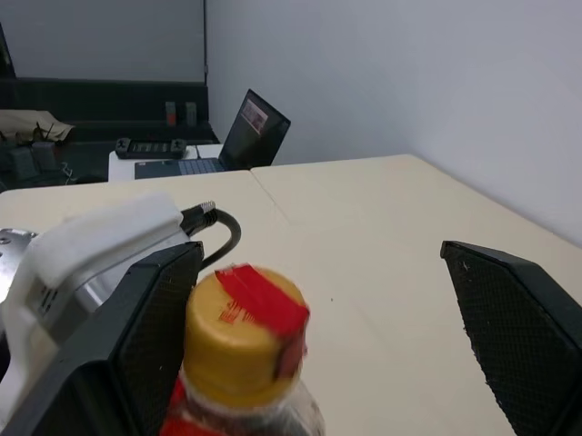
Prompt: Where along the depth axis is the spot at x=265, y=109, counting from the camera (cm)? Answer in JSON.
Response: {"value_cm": 89.9}

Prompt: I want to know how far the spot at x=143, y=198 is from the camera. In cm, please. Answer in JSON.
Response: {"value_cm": 12.2}

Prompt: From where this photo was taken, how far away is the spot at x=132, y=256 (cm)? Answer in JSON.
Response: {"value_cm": 11.0}

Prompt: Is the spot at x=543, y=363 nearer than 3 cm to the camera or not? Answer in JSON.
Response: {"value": false}

